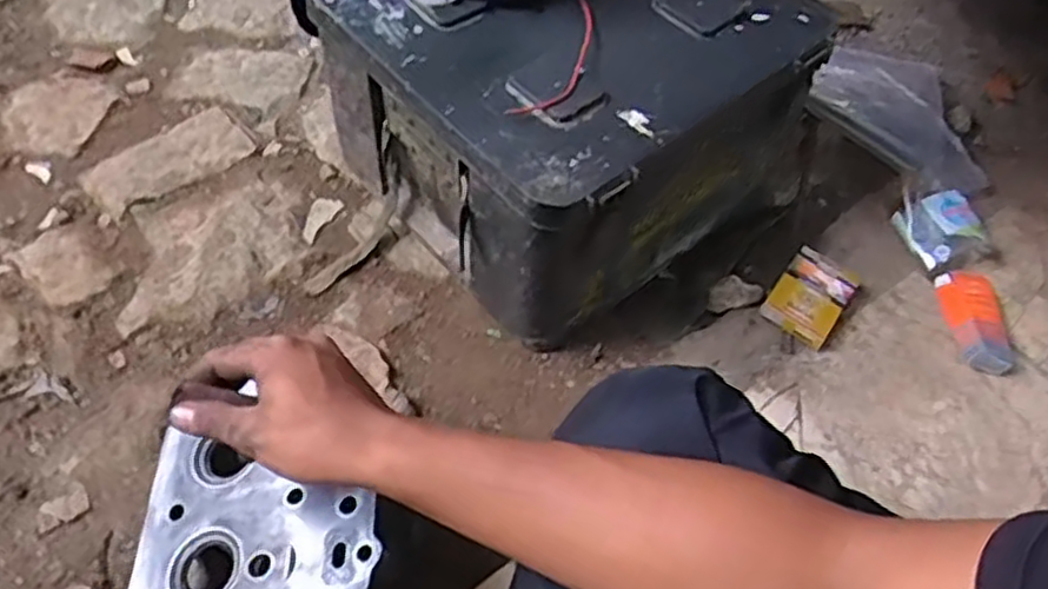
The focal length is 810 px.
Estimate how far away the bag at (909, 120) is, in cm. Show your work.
Edge pixels: (816, 71), (988, 187)
Actual size ≈ 26.1 cm
Size in the image = √((988 - 816)² + (187 - 71)²) = 207 px
Distance from the camera = focal length × actual size / size in the image = 810 × 26.1 / 207 = 102.1 cm
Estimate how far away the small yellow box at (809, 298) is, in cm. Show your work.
Edge pixels: (833, 261), (787, 333)
Actual size ≈ 8.9 cm
Size in the image = √((833 - 787)² + (333 - 261)²) = 85 px
Distance from the camera = focal length × actual size / size in the image = 810 × 8.9 / 85 = 84.8 cm
